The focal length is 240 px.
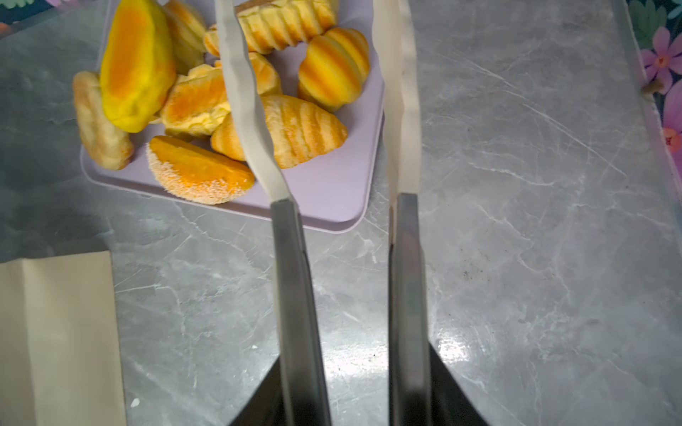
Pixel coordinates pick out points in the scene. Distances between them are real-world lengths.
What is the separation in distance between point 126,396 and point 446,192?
45.9 cm

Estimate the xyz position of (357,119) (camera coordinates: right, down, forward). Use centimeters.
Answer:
(0.1, -9.4, 27.6)

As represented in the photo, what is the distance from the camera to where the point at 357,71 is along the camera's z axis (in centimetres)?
24.5

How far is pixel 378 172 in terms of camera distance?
0.889 ft

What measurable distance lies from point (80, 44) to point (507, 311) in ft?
2.086

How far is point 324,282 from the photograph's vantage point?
27.4 cm

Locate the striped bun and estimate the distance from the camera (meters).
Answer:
(334, 66), 0.232 meters

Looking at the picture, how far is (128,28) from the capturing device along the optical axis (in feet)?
0.759

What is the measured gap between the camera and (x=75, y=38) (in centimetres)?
33.8

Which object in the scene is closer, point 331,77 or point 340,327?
point 331,77

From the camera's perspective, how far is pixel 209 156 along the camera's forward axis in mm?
243

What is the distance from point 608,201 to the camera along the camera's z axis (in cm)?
23.8

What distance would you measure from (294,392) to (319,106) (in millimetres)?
245

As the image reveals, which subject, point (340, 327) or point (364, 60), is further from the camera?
point (340, 327)

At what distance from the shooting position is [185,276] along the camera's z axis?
0.980 feet

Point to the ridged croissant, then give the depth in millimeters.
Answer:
[302,132], 232 millimeters

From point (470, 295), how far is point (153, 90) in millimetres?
379

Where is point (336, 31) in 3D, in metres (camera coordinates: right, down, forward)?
(-0.021, -0.166, 0.241)
